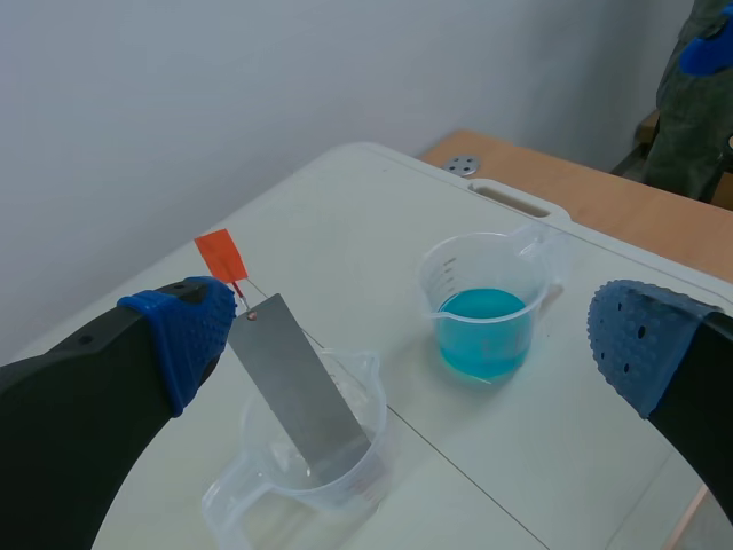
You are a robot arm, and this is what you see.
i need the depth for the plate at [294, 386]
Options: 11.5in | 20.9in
11.5in
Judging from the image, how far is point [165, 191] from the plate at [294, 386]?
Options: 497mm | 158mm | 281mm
497mm
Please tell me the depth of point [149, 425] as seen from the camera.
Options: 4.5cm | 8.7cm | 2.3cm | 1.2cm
8.7cm
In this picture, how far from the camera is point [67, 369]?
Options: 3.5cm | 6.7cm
6.7cm
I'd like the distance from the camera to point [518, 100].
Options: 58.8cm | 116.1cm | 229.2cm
116.1cm
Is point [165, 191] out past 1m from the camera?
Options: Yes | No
No
